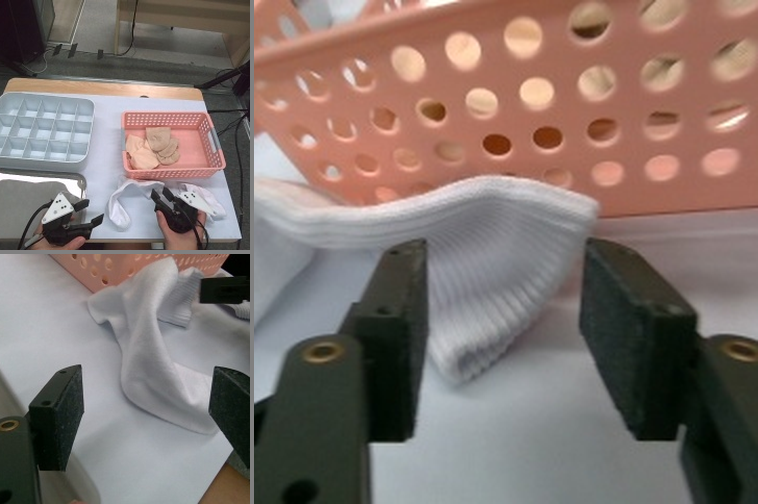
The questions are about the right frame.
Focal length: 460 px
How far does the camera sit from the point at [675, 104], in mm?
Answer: 115 millimeters.
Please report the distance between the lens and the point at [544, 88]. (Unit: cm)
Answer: 11.7 centimeters from the camera.
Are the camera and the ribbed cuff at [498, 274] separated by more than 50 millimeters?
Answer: yep
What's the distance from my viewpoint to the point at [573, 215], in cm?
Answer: 10.2 centimeters or so.
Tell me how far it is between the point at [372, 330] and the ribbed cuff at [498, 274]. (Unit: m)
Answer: About 0.054 meters apart.
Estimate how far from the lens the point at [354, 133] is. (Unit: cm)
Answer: It's 13.6 centimeters away.
